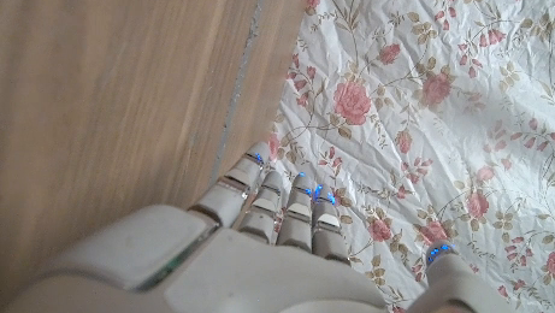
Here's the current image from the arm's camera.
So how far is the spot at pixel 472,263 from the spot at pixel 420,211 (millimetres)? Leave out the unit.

156

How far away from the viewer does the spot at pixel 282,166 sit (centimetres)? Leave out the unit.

55.0

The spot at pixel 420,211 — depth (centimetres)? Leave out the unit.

50.8

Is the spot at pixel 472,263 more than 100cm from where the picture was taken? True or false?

False.

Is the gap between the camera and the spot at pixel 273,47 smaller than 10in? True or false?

False.

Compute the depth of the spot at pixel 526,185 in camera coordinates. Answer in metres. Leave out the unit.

0.485

